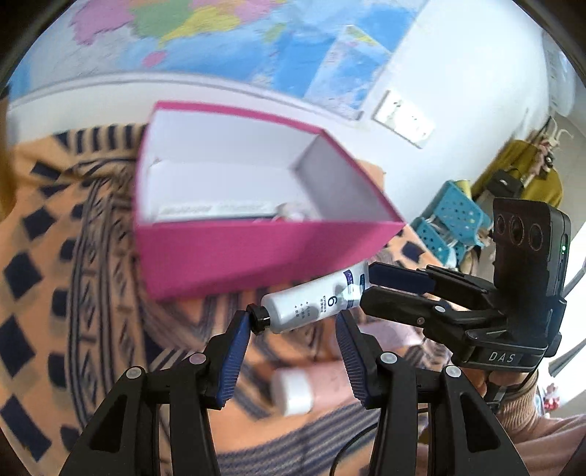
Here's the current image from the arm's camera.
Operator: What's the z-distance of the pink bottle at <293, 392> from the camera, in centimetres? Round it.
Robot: Approximately 15 centimetres.
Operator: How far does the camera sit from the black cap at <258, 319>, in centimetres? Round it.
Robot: Approximately 12 centimetres.
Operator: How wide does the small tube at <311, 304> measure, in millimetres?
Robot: Approximately 25 millimetres.
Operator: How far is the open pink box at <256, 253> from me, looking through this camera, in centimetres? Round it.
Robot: Approximately 17 centimetres.
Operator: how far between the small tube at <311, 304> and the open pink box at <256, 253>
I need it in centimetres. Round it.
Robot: Approximately 6 centimetres.
